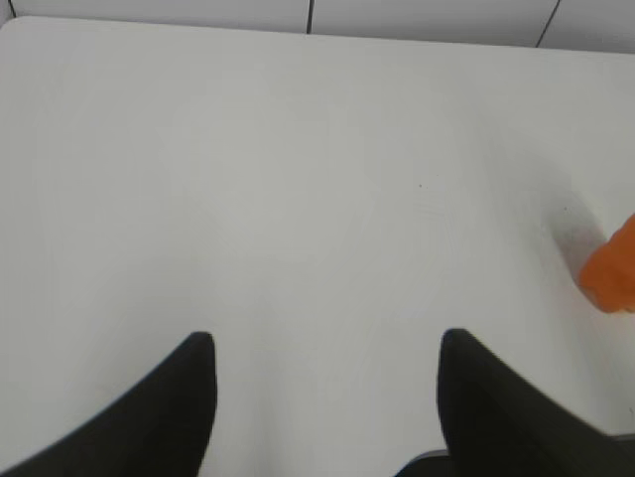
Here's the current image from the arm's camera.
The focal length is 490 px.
[request] The surface at (75, 102) — depth?
[reply] Roughly 47.2 cm
[request] I'd like the distance from the camera to the surface at (81, 99).
[reply] Roughly 47.7 cm
[request] If I'm looking through this camera, how far away is the surface at (345, 204)?
[reply] Roughly 43.0 cm
[request] Can you tell how far the surface at (160, 151) is from the camera?
[reply] Roughly 44.3 cm
[request] Report the depth value at the surface at (586, 69).
[reply] Roughly 66.7 cm
